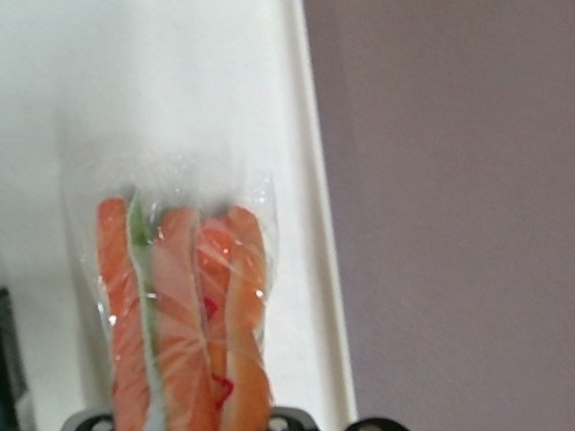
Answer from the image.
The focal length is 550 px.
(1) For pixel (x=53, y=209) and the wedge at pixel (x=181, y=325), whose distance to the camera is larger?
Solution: Pixel (x=53, y=209) is the more distant one.
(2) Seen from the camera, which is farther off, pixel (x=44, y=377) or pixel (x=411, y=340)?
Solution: The farther one is pixel (x=411, y=340).
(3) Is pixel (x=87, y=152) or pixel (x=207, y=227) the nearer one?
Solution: Pixel (x=207, y=227) is nearer the lens.
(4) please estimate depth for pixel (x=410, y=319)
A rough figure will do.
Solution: Around 24 cm.
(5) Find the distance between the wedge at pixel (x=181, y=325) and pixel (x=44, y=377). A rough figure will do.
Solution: Estimated: 10 cm.
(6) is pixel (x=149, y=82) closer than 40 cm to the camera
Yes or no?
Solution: Yes
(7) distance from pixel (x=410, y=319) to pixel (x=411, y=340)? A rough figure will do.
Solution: About 1 cm.
